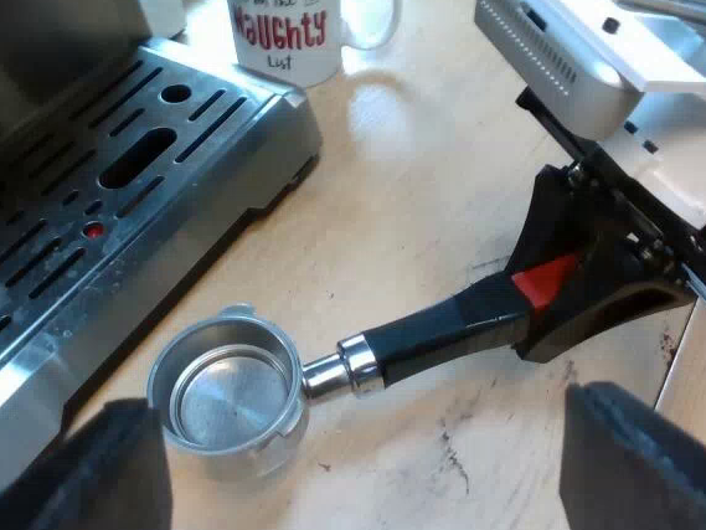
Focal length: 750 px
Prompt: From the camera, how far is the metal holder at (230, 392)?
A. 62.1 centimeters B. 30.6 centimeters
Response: B

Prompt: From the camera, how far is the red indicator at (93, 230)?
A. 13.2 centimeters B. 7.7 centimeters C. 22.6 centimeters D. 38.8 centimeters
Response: D

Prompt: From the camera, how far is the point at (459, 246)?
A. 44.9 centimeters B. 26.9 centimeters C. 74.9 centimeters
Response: A

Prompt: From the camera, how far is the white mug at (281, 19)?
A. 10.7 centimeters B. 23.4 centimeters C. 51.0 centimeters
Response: C

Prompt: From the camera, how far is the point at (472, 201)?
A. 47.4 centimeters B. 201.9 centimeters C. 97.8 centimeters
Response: A

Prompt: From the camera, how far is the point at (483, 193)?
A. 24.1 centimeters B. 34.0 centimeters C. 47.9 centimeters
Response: C

